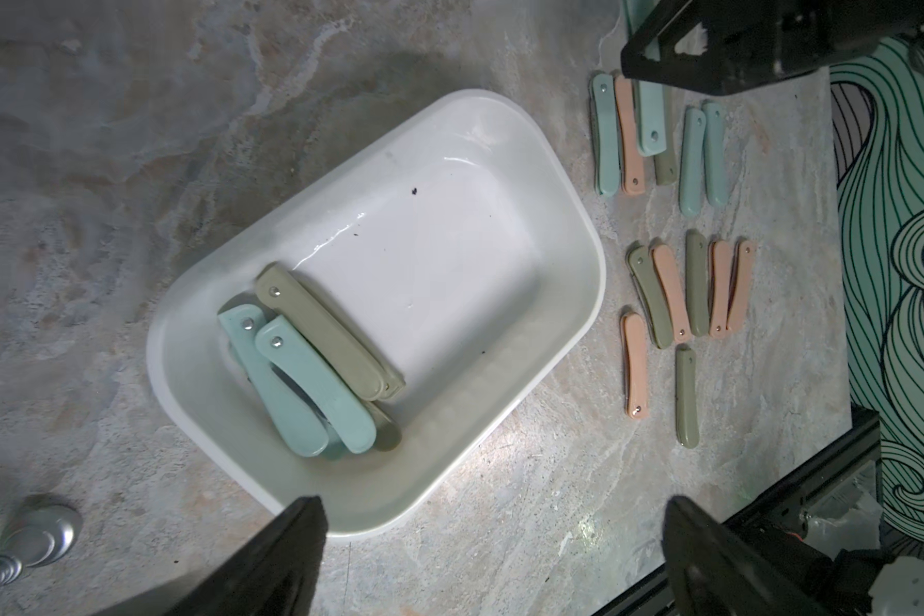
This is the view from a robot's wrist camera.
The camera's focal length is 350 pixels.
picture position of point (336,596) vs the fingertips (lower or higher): lower
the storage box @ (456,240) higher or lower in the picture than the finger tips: higher
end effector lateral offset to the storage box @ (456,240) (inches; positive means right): -1.0
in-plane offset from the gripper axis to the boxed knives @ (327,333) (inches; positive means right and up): -4.0, -0.8
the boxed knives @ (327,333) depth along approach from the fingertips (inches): 5.1
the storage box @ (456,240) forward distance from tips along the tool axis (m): 0.199
